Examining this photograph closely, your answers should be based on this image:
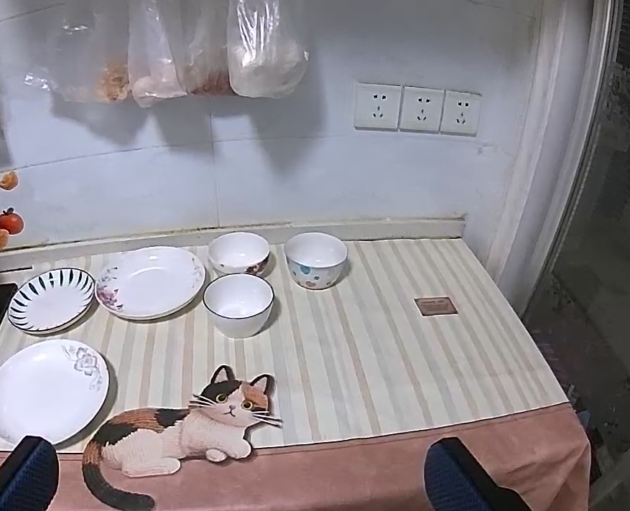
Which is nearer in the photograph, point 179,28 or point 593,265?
point 179,28

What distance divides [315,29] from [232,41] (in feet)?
0.61

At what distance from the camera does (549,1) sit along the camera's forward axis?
686 millimetres

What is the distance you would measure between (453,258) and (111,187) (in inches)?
29.86

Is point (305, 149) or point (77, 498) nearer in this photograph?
point (77, 498)

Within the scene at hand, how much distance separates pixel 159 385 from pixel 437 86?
0.77 meters

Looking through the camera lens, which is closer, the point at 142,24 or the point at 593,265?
the point at 142,24

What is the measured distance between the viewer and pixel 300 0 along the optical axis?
638 mm

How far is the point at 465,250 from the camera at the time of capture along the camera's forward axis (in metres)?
1.02

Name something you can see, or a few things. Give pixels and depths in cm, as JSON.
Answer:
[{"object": "spotted bowl", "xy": [316, 260], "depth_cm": 89.2}, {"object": "flowered bowl", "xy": [238, 253], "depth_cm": 88.1}, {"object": "grey flower", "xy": [47, 391], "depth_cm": 60.0}, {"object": "plain white bowl", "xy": [238, 305], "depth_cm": 77.6}, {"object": "floral deep plate", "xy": [151, 282], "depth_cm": 83.6}, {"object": "blue-striped plate", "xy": [52, 300], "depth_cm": 77.4}]

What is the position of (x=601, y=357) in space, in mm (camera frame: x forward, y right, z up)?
(724, 572, -175)

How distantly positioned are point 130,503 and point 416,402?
1.475 ft

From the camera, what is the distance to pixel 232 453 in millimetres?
558

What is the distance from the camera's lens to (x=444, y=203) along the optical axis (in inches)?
39.85

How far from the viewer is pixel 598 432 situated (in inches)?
27.36

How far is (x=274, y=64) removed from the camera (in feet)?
2.08

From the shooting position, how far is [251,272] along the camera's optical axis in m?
0.83

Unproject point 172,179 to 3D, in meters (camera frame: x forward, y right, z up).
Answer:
(0.852, -0.282, 0.157)
